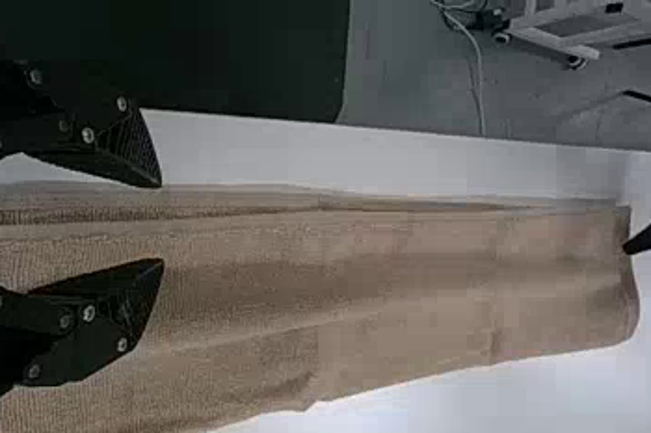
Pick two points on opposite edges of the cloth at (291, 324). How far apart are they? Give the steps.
True span ≈ 15.6 cm
Edge pixels: (291, 190), (291, 409)
Span in the image = 409 - 190 = 219 px
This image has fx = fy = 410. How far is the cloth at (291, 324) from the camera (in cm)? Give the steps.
Depth = focal length · true span / span in the image = 410 · 15.6 / 219 = 29.2 cm
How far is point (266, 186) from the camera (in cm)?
27.3
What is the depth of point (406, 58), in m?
1.180
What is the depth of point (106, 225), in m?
0.225
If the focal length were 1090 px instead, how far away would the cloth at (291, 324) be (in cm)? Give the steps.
Depth = focal length · true span / span in the image = 1090 · 15.6 / 219 = 77.6 cm
